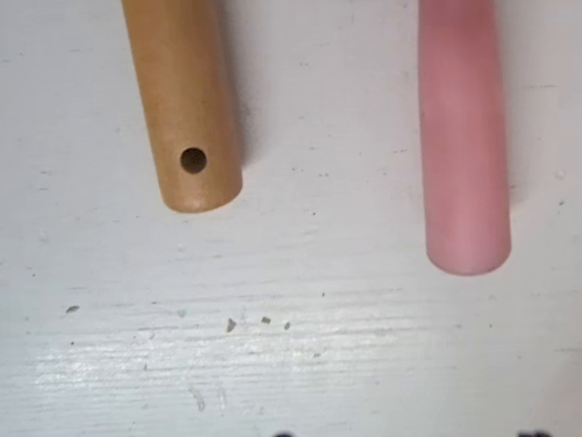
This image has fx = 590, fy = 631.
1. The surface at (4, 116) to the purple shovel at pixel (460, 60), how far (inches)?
5.3 inches
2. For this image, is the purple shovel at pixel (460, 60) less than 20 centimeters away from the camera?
yes
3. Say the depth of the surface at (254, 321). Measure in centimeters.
20.7 centimeters
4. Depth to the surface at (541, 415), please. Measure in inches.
8.1 inches
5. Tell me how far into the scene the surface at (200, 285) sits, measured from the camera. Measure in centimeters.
20.5 centimeters
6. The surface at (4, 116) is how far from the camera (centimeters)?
19.3 centimeters
